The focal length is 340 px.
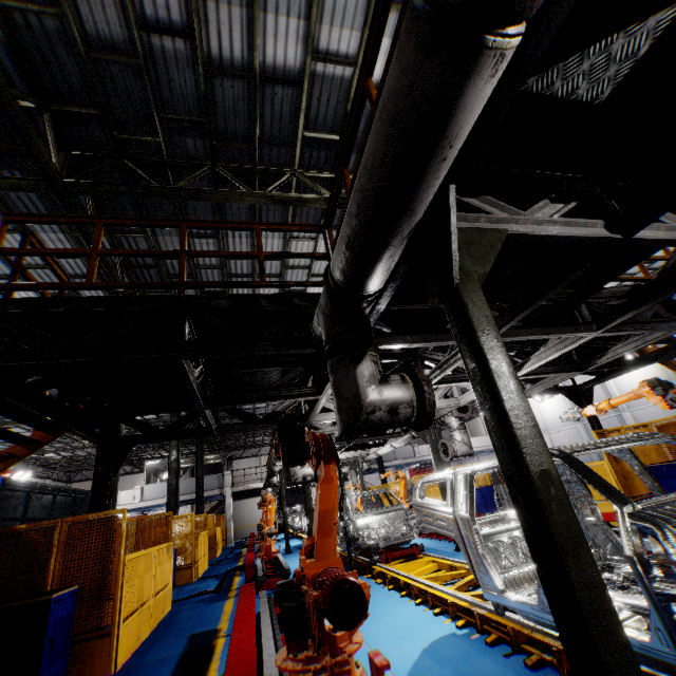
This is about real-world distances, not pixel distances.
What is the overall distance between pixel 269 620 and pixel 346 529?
2872mm

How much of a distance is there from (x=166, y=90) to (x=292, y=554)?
53.9ft

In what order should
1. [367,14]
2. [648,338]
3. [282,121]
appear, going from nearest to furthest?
[367,14]
[648,338]
[282,121]

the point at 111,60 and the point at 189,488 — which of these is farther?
the point at 189,488

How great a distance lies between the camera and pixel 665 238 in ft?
10.3

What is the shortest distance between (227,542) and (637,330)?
29118 mm

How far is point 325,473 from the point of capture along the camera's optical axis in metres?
3.33

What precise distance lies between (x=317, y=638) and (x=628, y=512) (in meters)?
2.38

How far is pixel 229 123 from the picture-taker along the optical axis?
23.4 ft

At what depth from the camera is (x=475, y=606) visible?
4367 mm

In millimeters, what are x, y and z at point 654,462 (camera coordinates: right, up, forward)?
(8445, -3313, 9023)

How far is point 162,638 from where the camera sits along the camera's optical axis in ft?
20.7

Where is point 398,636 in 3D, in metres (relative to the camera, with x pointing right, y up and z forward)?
(0.81, -3.96, 4.49)

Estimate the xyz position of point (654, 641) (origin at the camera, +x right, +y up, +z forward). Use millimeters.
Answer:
(2007, -1927, 2145)

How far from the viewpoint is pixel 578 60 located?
2371 millimetres

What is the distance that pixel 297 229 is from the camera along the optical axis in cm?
504

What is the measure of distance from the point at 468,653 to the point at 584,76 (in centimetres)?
555

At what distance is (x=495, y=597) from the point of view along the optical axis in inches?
140

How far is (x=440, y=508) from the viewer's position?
453 cm

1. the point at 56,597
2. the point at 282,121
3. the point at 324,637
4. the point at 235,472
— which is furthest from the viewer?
the point at 235,472

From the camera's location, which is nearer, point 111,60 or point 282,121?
point 111,60

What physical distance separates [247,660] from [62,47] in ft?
29.4

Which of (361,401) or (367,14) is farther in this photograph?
(367,14)
